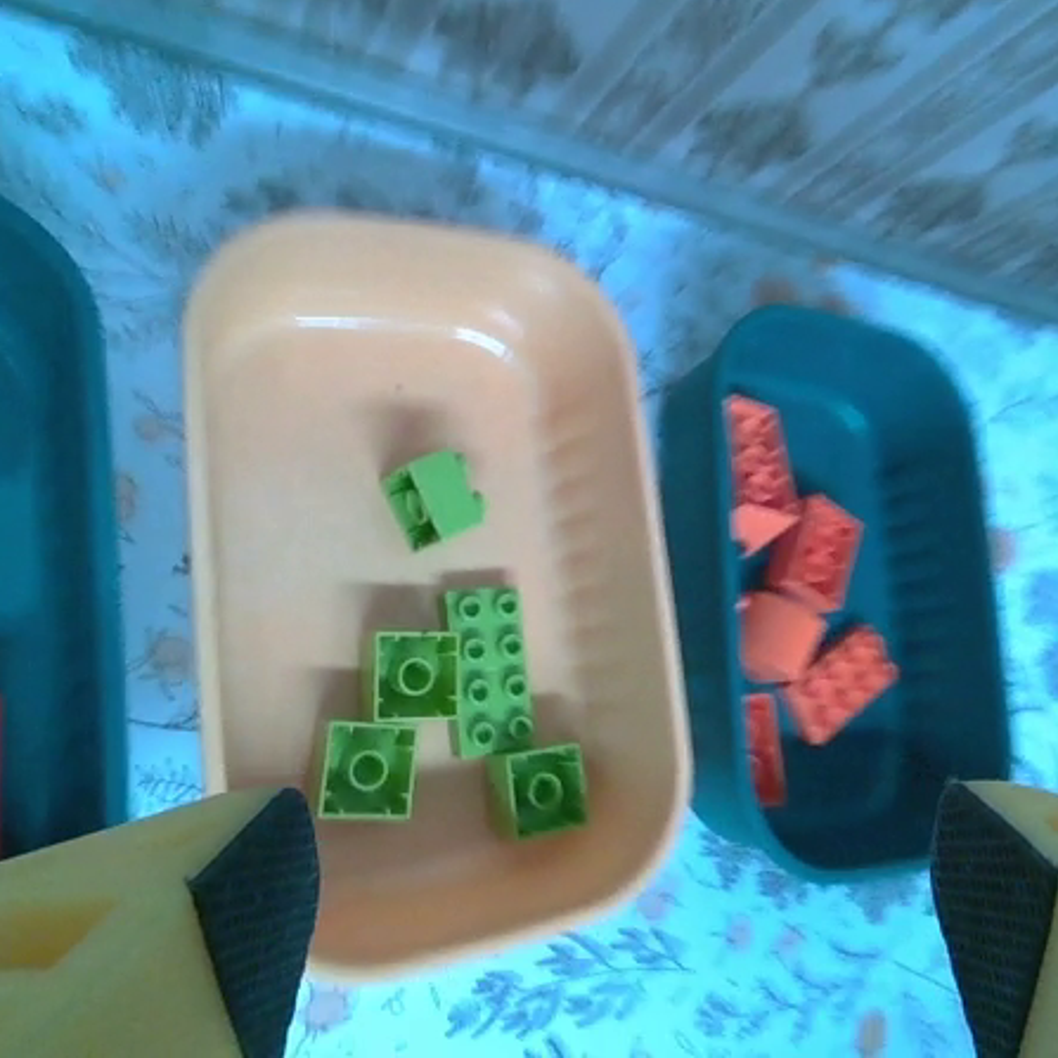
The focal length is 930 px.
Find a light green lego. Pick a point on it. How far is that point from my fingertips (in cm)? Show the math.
Where the fingertips would meet: at (624, 828), depth ~ 9.4 cm
Light green lego: at (538, 786), depth ~ 35.3 cm
Forward = object depth - fingertip depth = 35.3 - 9.4 = 25.9 cm
Right of the fingertips ~ -2.8 cm
Down from the fingertips ~ 7.9 cm
Total distance = sqrt(forward**2 + right**2 + down**2) = sqrt(25.9**2 + (-2.8)**2 + 7.9**2) = 27.2 cm
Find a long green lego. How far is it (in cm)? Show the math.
Pixel: (495, 715)
Edges: (484, 588), (494, 751)
Size in the image = sqrt((494 - 484)**2 + (751 - 588)**2) = 163 px
Physical size ~ 6.3 cm
Distance = focal length * physical size / size in the image = 930 * 6.3 / 163 = 35.9 cm
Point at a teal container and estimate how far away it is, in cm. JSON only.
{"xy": [874, 413], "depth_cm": 49.4}
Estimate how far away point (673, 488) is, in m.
0.42
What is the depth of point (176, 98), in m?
0.36
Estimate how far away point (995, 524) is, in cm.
55.8
